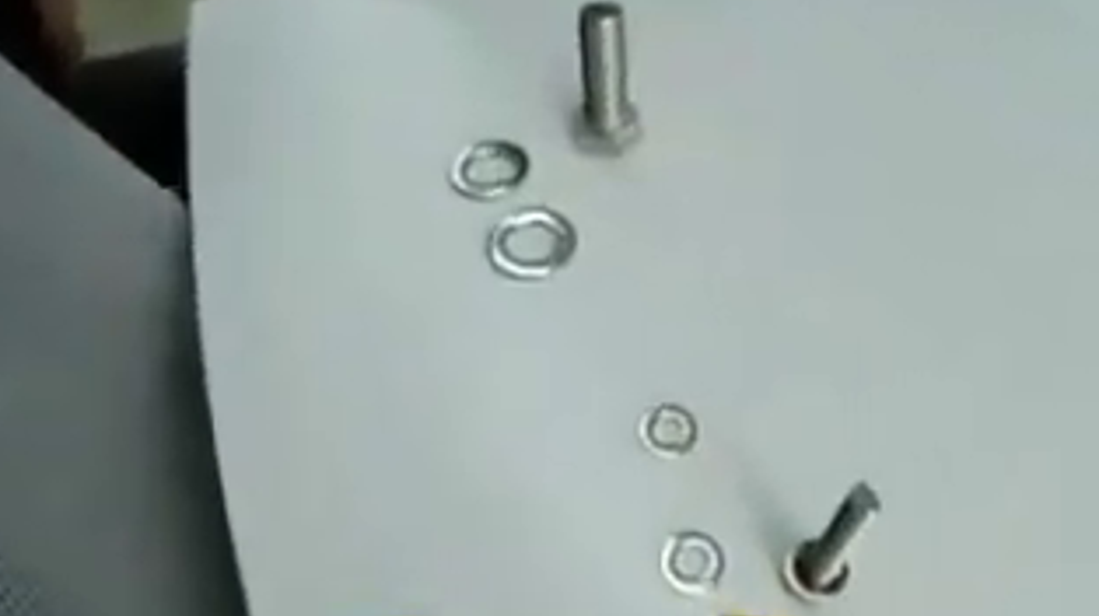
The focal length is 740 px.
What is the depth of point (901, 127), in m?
0.322
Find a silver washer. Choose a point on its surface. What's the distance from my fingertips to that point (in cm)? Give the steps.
Where the fingertips would meet: at (604, 599), depth: about 12.8 cm
Silver washer: at (537, 239), depth: about 29.7 cm
Forward = object depth - fingertip depth = 29.7 - 12.8 = 16.9 cm
Right of the fingertips: about -1.3 cm
Down from the fingertips: about -7.9 cm
Total distance = sqrt(forward^2 + right^2 + down^2) = sqrt(16.9^2 + (-1.3)^2 + (-7.9)^2) = 18.7 cm
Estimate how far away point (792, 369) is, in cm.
24.7
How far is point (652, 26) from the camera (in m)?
0.395
